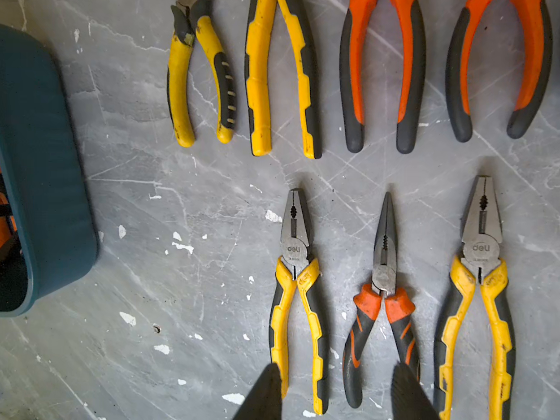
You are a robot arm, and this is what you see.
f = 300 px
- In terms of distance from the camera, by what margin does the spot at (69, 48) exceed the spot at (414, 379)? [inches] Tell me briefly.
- 9.2 inches, approximately.
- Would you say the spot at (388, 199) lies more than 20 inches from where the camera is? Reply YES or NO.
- NO
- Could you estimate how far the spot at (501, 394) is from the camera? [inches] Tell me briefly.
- 7.3 inches or so.
